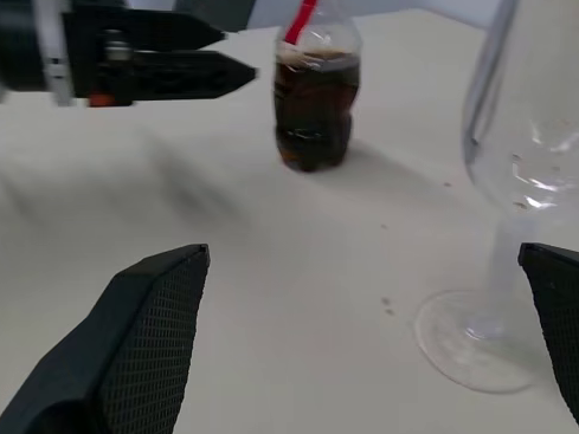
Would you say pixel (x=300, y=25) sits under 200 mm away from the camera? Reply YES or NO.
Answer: NO
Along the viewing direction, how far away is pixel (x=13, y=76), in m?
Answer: ~0.266 m
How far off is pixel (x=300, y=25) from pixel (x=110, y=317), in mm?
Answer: ~295 mm
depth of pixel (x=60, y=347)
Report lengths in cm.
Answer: ~6.4 cm
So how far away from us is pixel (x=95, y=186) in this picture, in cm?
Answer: ~37.1 cm
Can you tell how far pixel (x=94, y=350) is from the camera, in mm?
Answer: ~63 mm
